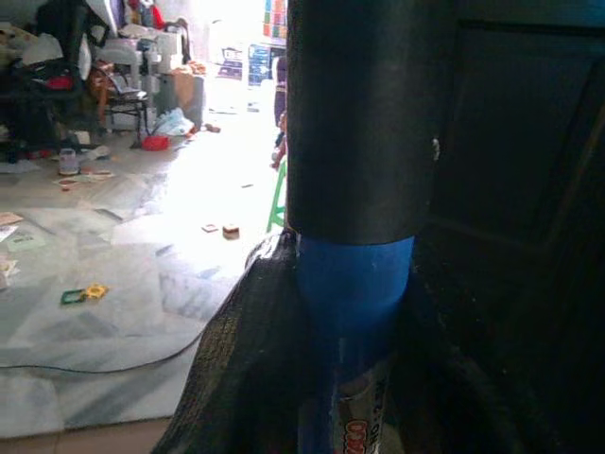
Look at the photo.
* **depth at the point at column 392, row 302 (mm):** 68
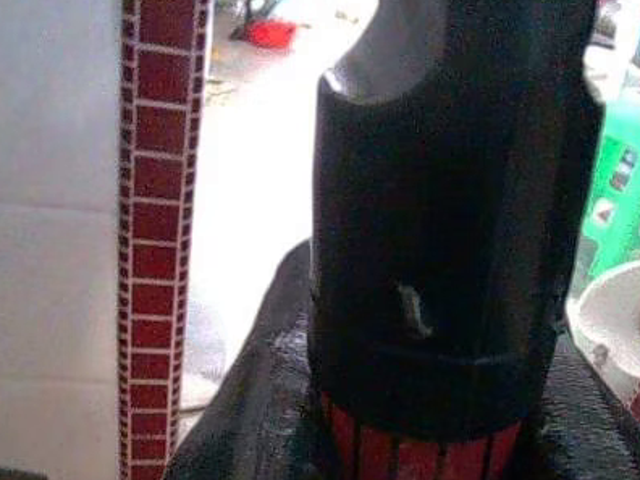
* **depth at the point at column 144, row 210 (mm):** 669
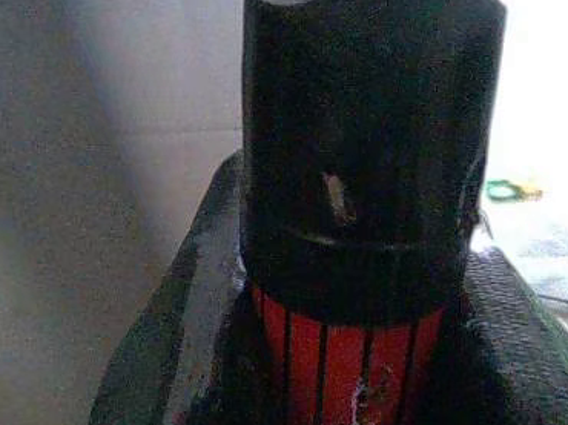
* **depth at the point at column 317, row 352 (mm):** 64
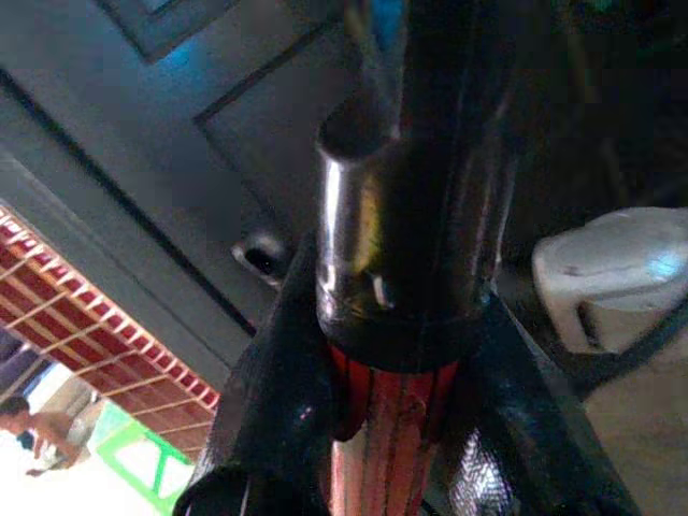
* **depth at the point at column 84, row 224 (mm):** 497
